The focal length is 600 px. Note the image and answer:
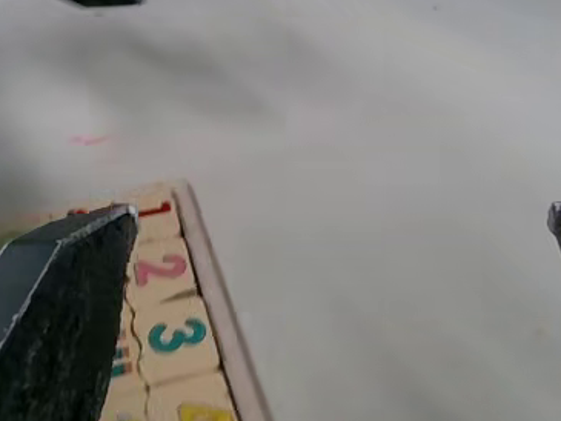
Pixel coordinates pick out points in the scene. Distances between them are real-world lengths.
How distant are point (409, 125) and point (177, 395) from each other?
20.4 centimetres

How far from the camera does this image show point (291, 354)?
0.738 ft

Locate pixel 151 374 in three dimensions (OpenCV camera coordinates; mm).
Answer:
(-46, 58, 215)

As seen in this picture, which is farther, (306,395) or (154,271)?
(154,271)

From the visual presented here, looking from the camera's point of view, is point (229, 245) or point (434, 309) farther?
point (229, 245)

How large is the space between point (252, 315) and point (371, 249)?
6.3cm

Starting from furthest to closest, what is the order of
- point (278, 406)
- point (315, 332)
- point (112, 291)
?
point (315, 332) → point (278, 406) → point (112, 291)

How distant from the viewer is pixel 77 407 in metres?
0.077

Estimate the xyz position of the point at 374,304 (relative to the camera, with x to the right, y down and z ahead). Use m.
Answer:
(0.038, 0.038, 0.242)

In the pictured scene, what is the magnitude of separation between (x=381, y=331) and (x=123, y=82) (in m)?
0.241

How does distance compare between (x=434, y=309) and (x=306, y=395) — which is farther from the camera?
(x=434, y=309)

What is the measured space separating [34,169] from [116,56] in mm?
129

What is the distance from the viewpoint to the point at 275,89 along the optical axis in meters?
0.370

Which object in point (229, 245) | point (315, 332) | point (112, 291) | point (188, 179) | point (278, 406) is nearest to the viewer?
point (112, 291)

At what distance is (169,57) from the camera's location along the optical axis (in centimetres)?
40.5

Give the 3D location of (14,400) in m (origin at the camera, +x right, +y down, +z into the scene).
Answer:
(-0.028, 0.020, 0.063)

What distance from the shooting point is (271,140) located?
330 millimetres

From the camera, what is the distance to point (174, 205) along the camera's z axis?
0.283 meters

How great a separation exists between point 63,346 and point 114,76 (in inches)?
13.35

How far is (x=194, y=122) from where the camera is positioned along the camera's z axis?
1.129ft

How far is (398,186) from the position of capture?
298 mm

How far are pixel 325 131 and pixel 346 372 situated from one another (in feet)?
0.511

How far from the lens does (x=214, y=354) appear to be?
22.1 centimetres
